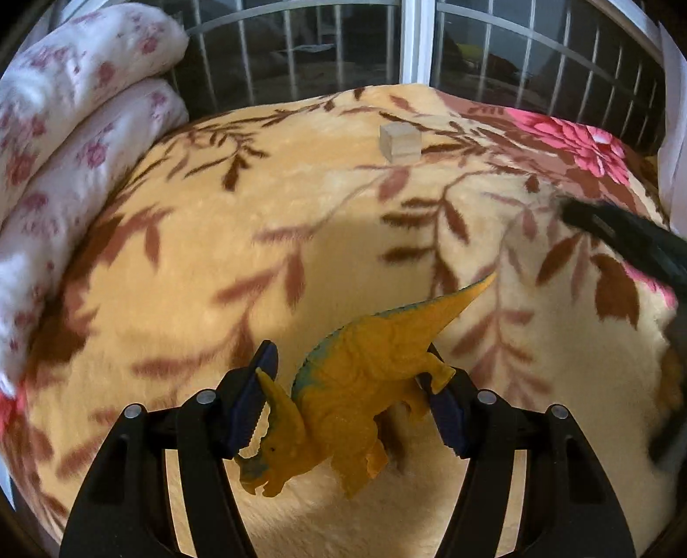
From the camera's point of view, which is nearer: the point at (416, 396) or the point at (499, 94)?
Answer:
the point at (416, 396)
In this image, is the point at (151, 299) over 300 mm away from the camera?
Answer:
nope
Quick one: the point at (537, 230) or the point at (287, 142), which is farther out from the camera?
Answer:
the point at (287, 142)
Camera distance of the point at (536, 211)?
Answer:
216 mm
Let me know the depth of the point at (513, 141).
Answer:
315 mm
